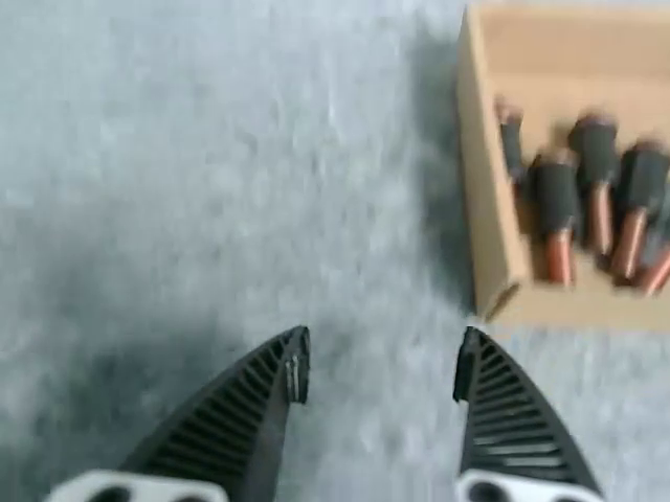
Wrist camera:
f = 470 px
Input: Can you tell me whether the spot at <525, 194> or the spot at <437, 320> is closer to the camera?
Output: The spot at <437, 320>
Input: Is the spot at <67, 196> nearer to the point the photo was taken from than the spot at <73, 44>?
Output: Yes
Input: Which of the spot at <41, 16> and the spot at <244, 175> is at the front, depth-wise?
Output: The spot at <244, 175>
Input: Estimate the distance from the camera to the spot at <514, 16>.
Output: About 225 millimeters
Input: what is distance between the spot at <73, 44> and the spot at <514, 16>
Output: About 227 millimeters
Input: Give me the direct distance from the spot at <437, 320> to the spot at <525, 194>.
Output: About 76 millimeters
